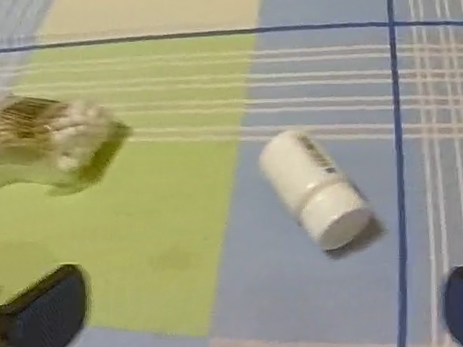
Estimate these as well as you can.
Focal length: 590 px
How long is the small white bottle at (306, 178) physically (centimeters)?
Probably 5.2 cm.
